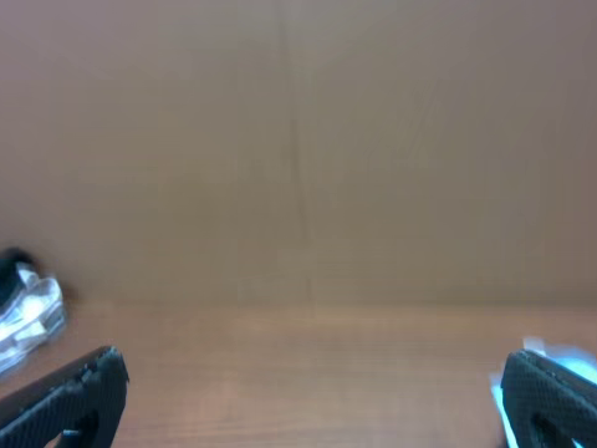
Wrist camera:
distance from camera to the point at (391, 347)	61.1 cm
the point at (510, 107) or the point at (62, 90) nearer camera	the point at (510, 107)
the point at (510, 107) / the point at (412, 283) distance	32.4 cm
Euclidean distance the point at (62, 90) to the point at (317, 270)	49.7 cm
the point at (564, 296) camera range	66.2 cm
